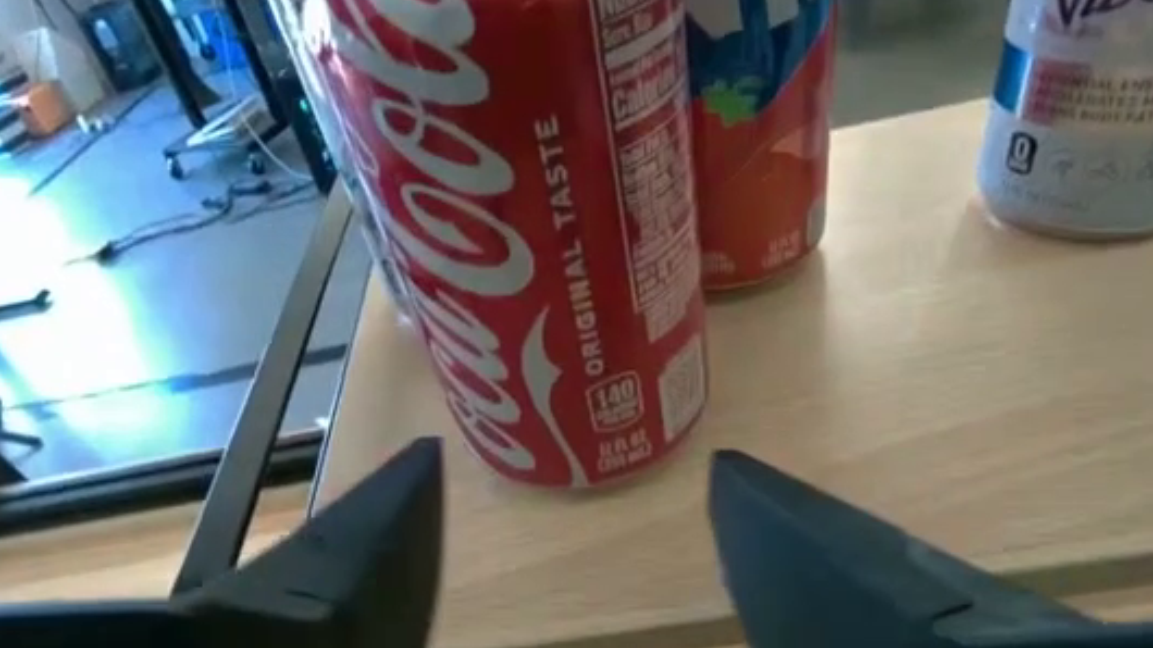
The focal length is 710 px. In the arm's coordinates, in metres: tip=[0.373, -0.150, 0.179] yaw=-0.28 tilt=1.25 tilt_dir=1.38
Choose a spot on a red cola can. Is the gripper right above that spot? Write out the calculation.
Red cola can: at (503, 66)
Going straight down, the gripper lands at: (644, 633)
Error right in the image ≈ 0.000 m
Error up in the image ≈ 0.031 m
Image right, in the arm's axes = (cos(yaw), sin(yaw)) = (cos(-0.28), sin(-0.28)) = (0.961, -0.276)
Image up, in the arm's axes = (-sin(yaw), cos(yaw)) = (0.276, 0.961)
Move = error right × image right + error up × image up = 0.000 × (0.961, -0.276) + 0.031 × (0.276, 0.961) = (0.009, 0.030) m
Goal = tip + move = (0.373, -0.150) + (0.009, 0.030) = (0.382, -0.120) m
Length of the move = √(0.009² + 0.030²) = 0.031 m
Lined up (within 0.02 m)? 0.031 ≥ 0.02, so no
